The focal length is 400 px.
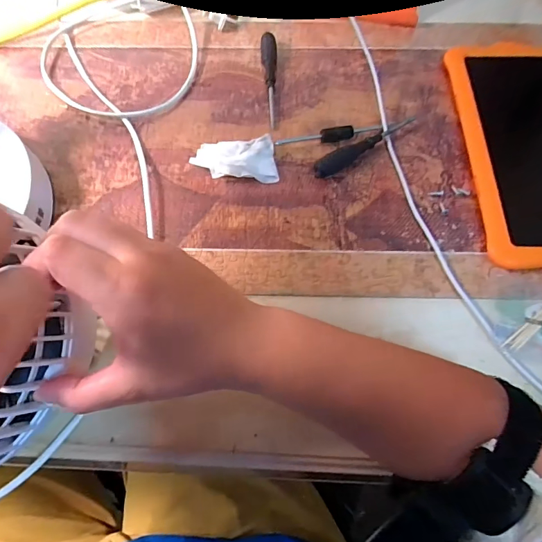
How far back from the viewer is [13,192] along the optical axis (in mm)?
330

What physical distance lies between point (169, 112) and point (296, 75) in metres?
0.14

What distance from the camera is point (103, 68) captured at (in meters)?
0.44

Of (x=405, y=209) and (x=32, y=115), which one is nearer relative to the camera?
(x=405, y=209)

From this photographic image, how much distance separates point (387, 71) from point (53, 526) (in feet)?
2.15

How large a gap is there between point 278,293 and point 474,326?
0.16m

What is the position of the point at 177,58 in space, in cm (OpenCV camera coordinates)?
(-10.4, -23.6, 44.2)

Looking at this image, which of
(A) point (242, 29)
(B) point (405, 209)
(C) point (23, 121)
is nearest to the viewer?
(B) point (405, 209)

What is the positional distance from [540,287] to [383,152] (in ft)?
0.59

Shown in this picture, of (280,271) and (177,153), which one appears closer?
(280,271)

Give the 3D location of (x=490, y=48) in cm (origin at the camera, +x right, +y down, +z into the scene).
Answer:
(23.9, -24.3, 43.4)

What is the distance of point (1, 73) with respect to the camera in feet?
1.43

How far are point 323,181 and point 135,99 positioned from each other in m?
0.22

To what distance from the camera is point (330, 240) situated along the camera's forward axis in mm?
350

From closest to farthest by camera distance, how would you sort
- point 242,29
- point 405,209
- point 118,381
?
point 118,381 → point 405,209 → point 242,29

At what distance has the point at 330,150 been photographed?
1.271 feet

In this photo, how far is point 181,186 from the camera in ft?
1.23

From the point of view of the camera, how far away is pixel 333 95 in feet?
1.37

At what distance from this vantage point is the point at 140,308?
0.604ft

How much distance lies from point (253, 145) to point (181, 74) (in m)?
0.14

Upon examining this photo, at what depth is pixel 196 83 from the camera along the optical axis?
42.8 cm

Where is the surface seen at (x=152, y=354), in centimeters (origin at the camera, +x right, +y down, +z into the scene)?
(-5.7, 4.0, 19.2)
